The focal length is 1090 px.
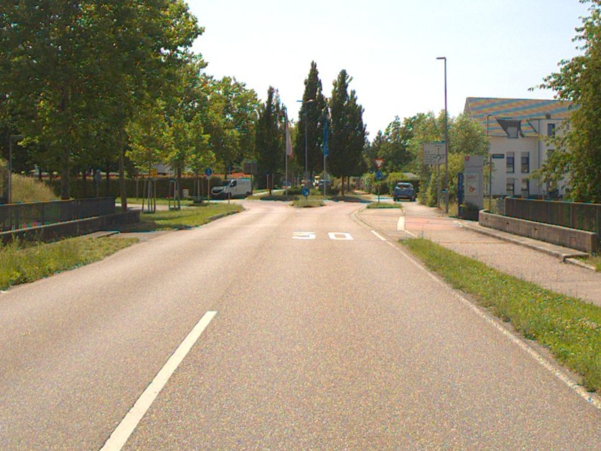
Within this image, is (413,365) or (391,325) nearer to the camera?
(413,365)

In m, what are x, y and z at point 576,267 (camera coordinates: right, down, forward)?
(5.24, 0.77, 20.65)

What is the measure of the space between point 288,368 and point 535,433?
2.63m

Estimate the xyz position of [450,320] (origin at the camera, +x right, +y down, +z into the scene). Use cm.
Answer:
(164, 98, 1190)

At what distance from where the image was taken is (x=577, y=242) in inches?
926

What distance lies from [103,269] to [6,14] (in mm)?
24597

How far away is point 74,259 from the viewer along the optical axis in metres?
20.2

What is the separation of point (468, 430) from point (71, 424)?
241 centimetres

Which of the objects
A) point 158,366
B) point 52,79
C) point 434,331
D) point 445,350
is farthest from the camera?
point 52,79

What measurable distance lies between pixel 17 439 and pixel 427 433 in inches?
95.0

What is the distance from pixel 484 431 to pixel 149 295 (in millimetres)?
8226

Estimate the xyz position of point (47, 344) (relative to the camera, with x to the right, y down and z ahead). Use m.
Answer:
(-2.30, 1.03, 10.05)

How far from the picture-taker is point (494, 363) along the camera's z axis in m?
9.11

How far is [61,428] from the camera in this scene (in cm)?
659

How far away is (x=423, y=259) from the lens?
21.2 meters

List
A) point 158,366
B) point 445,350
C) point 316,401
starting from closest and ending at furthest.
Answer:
point 316,401, point 158,366, point 445,350

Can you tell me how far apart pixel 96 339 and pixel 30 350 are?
79 centimetres

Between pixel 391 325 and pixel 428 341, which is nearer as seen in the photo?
pixel 428 341

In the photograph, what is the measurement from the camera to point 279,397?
7.68m

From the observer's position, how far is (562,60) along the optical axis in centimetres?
3684

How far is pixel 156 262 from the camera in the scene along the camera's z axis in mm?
20545

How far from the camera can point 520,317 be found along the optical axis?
38.1 feet

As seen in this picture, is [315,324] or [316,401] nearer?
[316,401]
